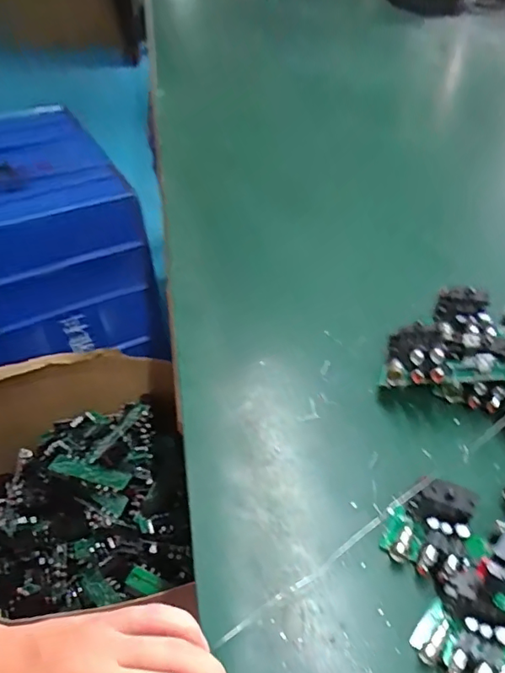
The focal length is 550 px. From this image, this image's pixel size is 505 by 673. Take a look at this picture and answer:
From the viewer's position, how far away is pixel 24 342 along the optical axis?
1209mm

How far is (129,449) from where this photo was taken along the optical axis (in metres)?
1.023

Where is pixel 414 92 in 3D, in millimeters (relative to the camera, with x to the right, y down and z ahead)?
(286, -373, 1075)

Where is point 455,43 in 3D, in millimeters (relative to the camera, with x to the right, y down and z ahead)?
(352, -446, 1077)

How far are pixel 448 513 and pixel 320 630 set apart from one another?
0.359 ft

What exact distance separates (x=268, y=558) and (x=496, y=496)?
16.5 centimetres

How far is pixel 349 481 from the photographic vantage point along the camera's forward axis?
1.196 ft

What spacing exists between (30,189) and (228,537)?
0.959m

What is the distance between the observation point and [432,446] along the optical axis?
388 millimetres

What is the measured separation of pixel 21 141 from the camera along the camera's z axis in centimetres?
128.9

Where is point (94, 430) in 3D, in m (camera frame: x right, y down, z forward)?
(-0.298, 0.205, 1.070)

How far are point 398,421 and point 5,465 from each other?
3.526 feet

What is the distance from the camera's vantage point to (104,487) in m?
0.954

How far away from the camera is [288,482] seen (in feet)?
1.207

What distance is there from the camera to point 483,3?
42.26 inches

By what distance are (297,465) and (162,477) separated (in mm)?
652

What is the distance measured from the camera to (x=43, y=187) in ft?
3.804
